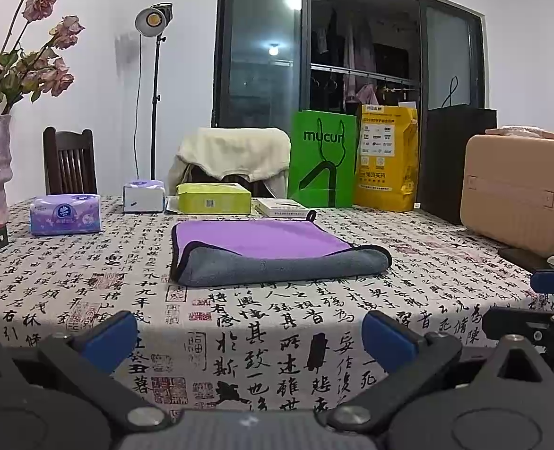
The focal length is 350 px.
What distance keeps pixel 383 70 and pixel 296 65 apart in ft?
5.776

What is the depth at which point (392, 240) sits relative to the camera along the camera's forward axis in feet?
2.170

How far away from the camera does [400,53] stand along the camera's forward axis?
365.0cm

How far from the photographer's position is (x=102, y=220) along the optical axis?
684mm

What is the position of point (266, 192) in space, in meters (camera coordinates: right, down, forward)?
(-0.054, -0.168, 1.805)

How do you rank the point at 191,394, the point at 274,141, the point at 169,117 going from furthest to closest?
1. the point at 169,117
2. the point at 274,141
3. the point at 191,394

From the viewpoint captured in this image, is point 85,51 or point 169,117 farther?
point 169,117

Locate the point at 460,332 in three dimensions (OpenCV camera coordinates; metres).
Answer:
(0.222, 0.127, 0.369)

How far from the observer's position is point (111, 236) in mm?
572

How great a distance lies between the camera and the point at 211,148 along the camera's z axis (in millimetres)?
1698

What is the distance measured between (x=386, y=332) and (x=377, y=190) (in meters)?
0.929

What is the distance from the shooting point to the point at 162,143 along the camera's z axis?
211.0 cm

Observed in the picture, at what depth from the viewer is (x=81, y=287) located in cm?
35.8

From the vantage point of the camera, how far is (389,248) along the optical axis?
59.9 cm

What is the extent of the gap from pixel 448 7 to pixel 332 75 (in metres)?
1.349

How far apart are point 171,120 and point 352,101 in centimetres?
200.3

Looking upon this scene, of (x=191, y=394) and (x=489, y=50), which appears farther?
(x=489, y=50)
